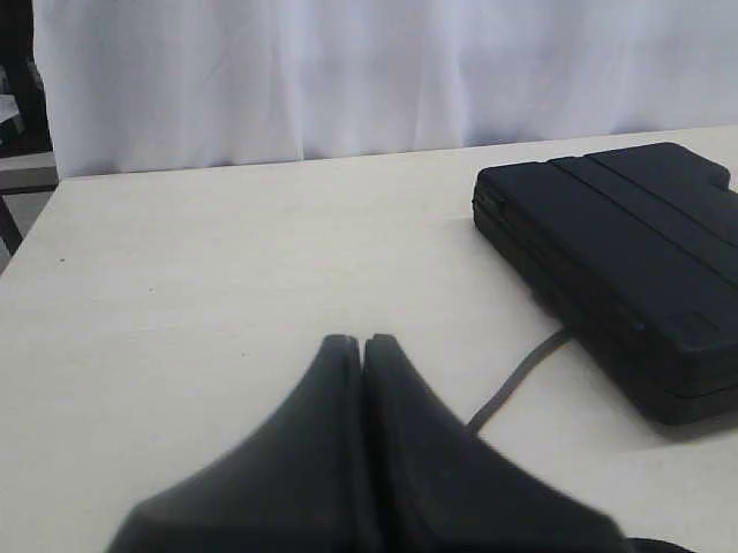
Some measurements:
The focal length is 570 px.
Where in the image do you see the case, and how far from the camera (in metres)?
x=630, y=255, 0.364 metres

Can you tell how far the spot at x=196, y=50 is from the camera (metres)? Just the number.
0.543

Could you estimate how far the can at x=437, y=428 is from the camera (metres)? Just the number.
Not in the image.

